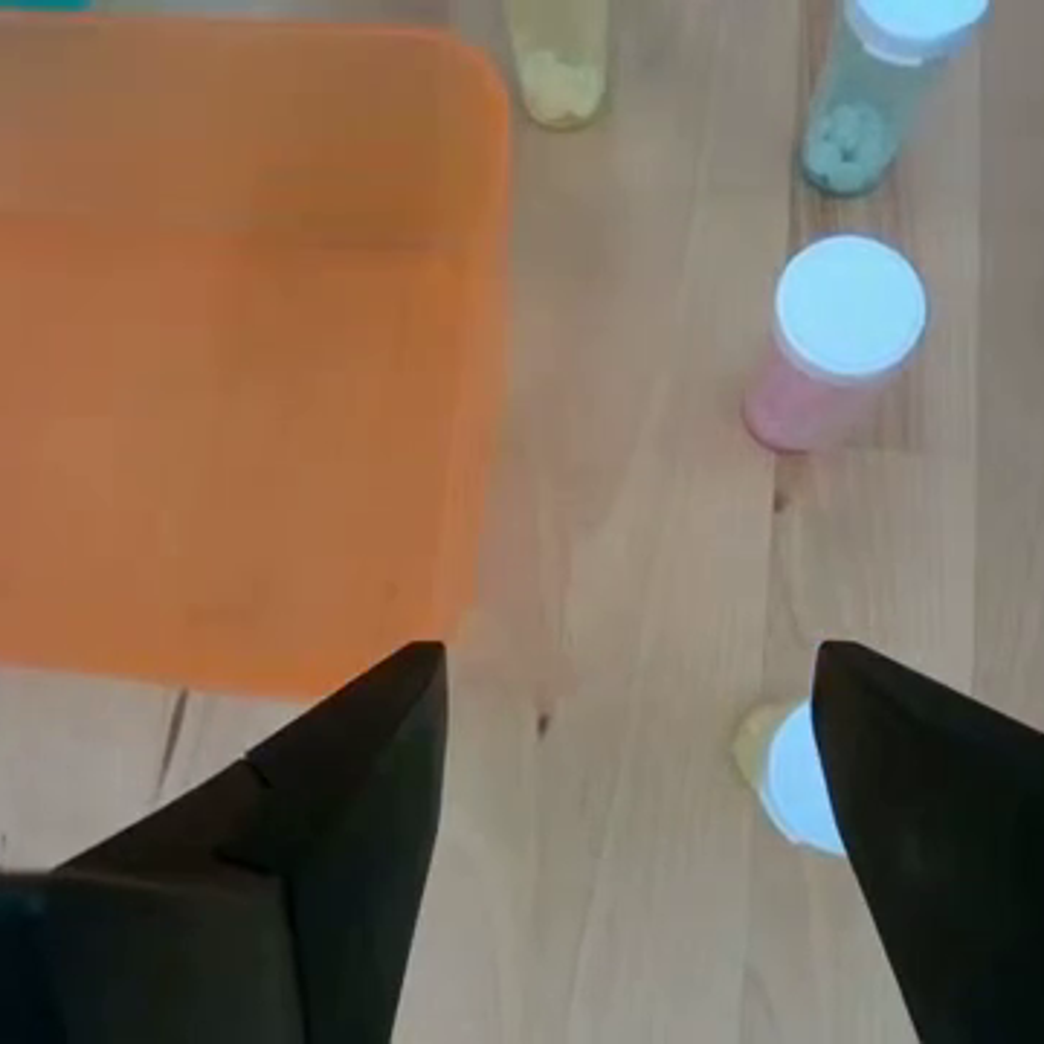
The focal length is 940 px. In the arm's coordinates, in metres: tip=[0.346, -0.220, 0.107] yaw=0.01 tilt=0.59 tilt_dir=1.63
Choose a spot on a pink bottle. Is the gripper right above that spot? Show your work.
Pink bottle: pixel (851, 288)
Where the gripper would land: (600, 732)
Gap right in the picture ≈ 0.044 m
Gap up in the picture ≈ 0.076 m
Picture right, in the arm's axes = (cos(yaw), sin(yaw)) = (cos(0.01), sin(0.01)) = (1.000, 0.010)
Picture up, in the arm's axes = (-sin(yaw), cos(yaw)) = (-0.010, 1.000)
Move = gap right · picture right + gap up · picture up = 0.044 · (1.000, 0.010) + 0.076 · (-0.010, 1.000) = (0.043, 0.076) m
Goal = tip + move = (0.346, -0.220) + (0.043, 0.076) = (0.389, -0.144) m
Distance to move = √(0.043² + 0.076²) = 0.087 m
Lined up (within 0.02 m)? 0.087 ≥ 0.02, so no
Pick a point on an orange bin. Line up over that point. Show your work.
Orange bin: pixel (56, 271)
Where the gripper would land: (600, 732)
Gap right in the picture ≈ -0.144 m
Gap up in the picture ≈ 0.120 m
Picture right, in the arm's axes = (cos(yaw), sin(yaw)) = (cos(0.01), sin(0.01)) = (1.000, 0.010)
Picture up, in the arm's axes = (-sin(yaw), cos(yaw)) = (-0.010, 1.000)
Move = gap right · picture right + gap up · picture up = -0.144 · (1.000, 0.010) + 0.120 · (-0.010, 1.000) = (-0.145, 0.119) m
Goal = tip + move = (0.346, -0.220) + (-0.145, 0.119) = (0.201, -0.101) m
Distance to move = √((-0.145)² + 0.119²) = 0.188 m
Lined up before the move (within 0.02 m)? 0.188 ≥ 0.02, so no
